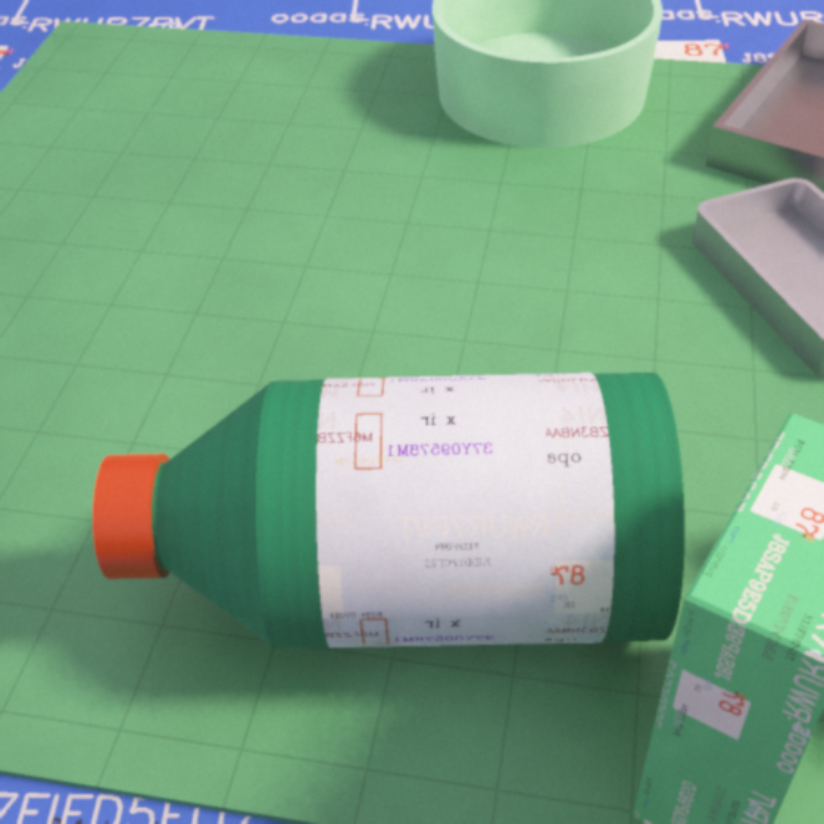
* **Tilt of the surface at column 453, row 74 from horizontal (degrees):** 86°
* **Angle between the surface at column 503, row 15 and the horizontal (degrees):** 86°
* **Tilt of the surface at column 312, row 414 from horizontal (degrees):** 3°
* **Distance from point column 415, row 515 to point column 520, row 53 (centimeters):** 30.2 centimetres
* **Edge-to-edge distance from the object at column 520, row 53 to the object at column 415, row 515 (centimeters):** 17.5 centimetres
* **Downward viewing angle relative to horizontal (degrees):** 45°
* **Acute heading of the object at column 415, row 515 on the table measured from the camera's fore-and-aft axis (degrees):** 89°
